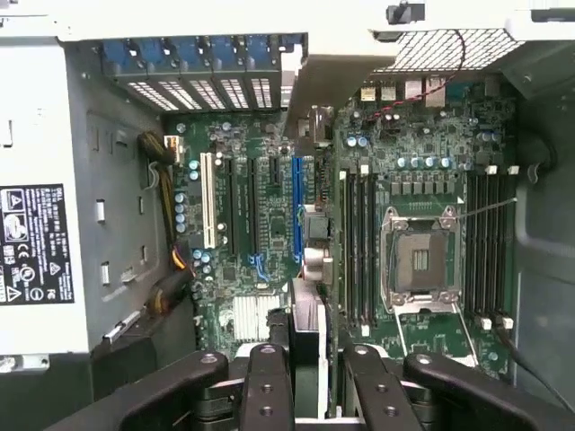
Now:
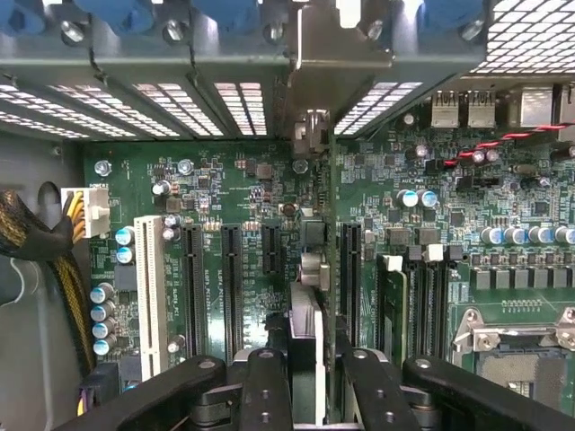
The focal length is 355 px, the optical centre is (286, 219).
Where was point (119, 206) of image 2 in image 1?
[189, 149]
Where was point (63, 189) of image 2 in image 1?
[165, 136]
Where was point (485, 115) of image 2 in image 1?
[390, 93]
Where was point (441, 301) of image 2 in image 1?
[372, 201]
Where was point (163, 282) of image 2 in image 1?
[214, 191]
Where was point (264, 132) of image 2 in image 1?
[270, 105]
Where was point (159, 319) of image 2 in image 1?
[213, 212]
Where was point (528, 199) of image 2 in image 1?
[422, 143]
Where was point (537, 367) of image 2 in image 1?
[430, 241]
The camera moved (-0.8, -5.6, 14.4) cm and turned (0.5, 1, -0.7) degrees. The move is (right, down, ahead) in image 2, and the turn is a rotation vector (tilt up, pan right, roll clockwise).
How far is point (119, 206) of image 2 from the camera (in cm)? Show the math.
In image 1: (189, 149)
Lens distortion: small
With the camera's turn undone = (189, 149) rotated by (-0.5, -1, 0.7) degrees = (183, 151)
Parallax in x = 183 - 119 = 64 px
Pixels from centre = 183 - 286 = -103 px
Depth = (focal length * move right - pixels from centre * move ahead) / parallax = (355 * (-0.8) - (-103) * 14.4) / 64 = (-284 - (-1483.2)) / 64 = 1199.2 / 64 = 18.7 cm
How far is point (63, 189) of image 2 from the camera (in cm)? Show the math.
In image 1: (165, 136)
Lens distortion: small
With the camera's turn undone = (165, 136) rotated by (-0.5, -1, 0.7) degrees = (159, 137)
Parallax in x = 159 - 63 = 96 px
Pixels from centre = 159 - 286 = -127 px
Depth = (focal length * move right - pixels from centre * move ahead) / parallax = (355 * (-0.8) - (-127) * 14.4) / 96 = (-284 - (-1828.8)) / 96 = 1544.8 / 96 = 16.1 cm
